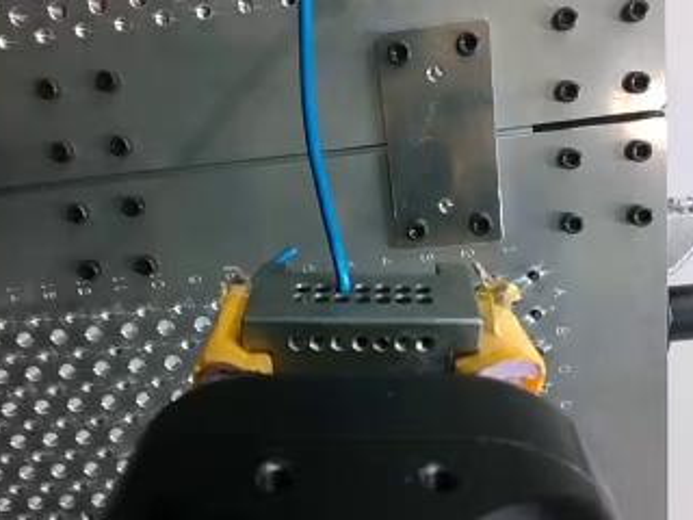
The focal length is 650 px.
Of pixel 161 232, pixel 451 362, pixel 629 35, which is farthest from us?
pixel 161 232

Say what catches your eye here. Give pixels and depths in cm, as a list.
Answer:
- connector (358, 315): 11.7 cm

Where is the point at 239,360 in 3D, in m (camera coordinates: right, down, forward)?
(-0.019, 0.018, 0.116)

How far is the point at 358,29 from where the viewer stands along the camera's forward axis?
0.297 m

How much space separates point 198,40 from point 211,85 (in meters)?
0.021

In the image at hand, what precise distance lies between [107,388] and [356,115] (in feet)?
0.659

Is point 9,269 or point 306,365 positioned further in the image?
point 9,269

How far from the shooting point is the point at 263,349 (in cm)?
12.0

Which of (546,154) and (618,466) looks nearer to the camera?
(546,154)

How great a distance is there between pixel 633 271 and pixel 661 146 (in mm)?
60

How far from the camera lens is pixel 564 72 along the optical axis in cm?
29.1

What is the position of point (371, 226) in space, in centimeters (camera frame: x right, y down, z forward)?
(1.2, -1.7, 31.9)

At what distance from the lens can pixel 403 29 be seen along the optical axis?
0.295 metres

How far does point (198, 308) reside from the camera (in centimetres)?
34.1

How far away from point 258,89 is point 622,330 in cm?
21.1

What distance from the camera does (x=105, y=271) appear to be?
34.1 centimetres

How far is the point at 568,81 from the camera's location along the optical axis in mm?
288

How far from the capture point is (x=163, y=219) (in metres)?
0.331
